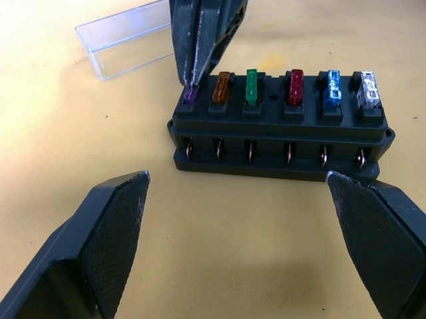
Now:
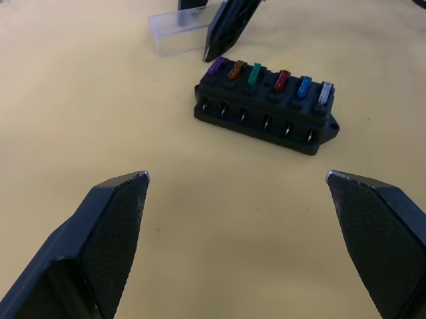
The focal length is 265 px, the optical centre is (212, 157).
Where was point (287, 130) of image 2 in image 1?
[325, 157]
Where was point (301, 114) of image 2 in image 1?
[342, 129]
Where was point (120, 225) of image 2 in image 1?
on the gripper
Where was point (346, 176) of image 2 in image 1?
on the gripper
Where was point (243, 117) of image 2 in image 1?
[250, 153]
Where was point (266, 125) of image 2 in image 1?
[290, 157]
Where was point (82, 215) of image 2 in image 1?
on the gripper
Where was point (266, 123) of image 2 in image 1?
[289, 155]
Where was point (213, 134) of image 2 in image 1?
[207, 184]
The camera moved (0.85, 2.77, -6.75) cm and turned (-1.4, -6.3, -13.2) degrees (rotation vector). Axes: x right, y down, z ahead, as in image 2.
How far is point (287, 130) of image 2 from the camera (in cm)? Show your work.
In image 1: (325, 157)
Lens distortion: small
Corrected for the turn = (325, 157) rotated by (1.4, 6.3, 13.2) degrees = (358, 181)
Disparity in x = 358 - 287 = 71 px
Pixels from centre = 358 - 212 = 146 px
Depth = (focal length * move right - pixels from centre * move ahead) / disparity = (265 * 0.85 - 146 * (-6.75)) / 71 = (225.25 - (-985.5)) / 71 = 1210.75 / 71 = 17.1 cm
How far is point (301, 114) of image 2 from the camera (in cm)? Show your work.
In image 1: (342, 129)
Lens distortion: small
Corrected for the turn = (342, 129) rotated by (1.4, 6.3, 13.2) degrees = (384, 156)
Disparity in x = 384 - 301 = 83 px
Pixels from centre = 384 - 212 = 172 px
Depth = (focal length * move right - pixels from centre * move ahead) / disparity = (265 * 0.85 - 172 * (-6.75)) / 83 = (225.25 - (-1161)) / 83 = 1386.25 / 83 = 16.7 cm
